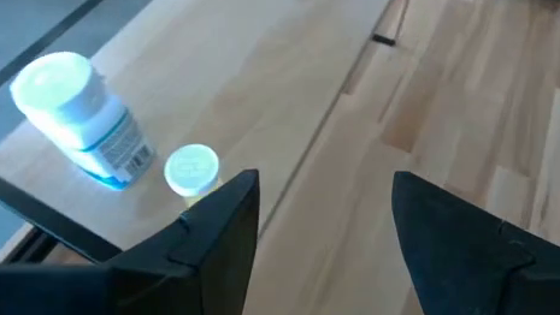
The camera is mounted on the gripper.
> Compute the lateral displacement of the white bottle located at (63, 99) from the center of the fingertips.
Approximately 124 millimetres to the left.
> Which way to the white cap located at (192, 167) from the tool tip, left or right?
Should be left.
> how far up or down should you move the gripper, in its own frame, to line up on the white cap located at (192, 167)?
The gripper should go 30 millimetres down.
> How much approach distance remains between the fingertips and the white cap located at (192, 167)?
Approximately 74 millimetres.
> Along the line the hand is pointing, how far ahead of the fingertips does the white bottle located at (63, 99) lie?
That'd be 83 millimetres.
